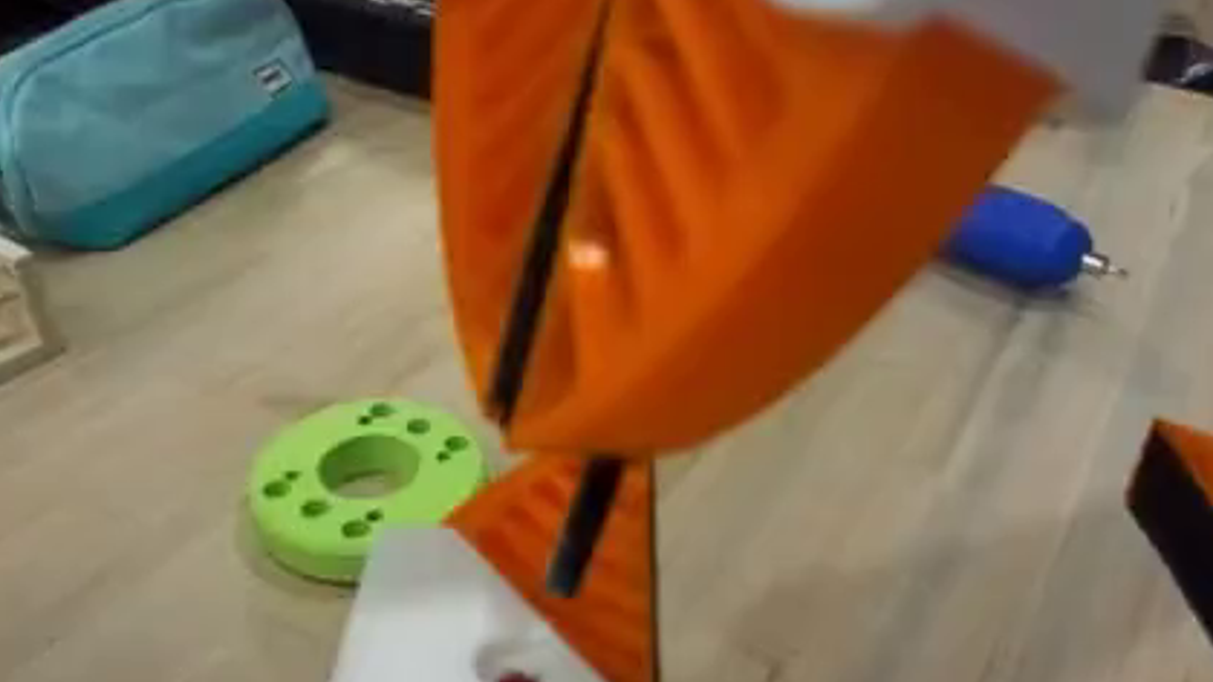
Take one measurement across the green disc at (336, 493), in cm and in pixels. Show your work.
Real span ≈ 8.7 cm
Opposite edges: (263, 544), (448, 416)
Span in pixels = √((448 - 263)² + (544 - 416)²) = 225 px
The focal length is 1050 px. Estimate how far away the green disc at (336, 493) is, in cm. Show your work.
Distance = focal length · real span / span in pixels = 1050 · 8.7 / 225 = 40.6 cm
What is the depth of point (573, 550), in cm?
14.4
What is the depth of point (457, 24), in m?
0.15
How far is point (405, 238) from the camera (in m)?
0.58
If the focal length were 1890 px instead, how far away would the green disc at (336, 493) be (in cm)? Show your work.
Distance = focal length · real span / span in pixels = 1890 · 8.7 / 225 = 73.1 cm
